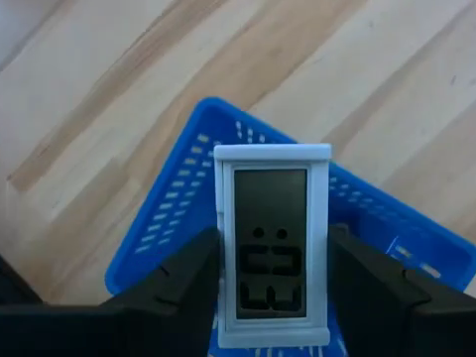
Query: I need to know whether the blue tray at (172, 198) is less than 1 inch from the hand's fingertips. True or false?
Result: false
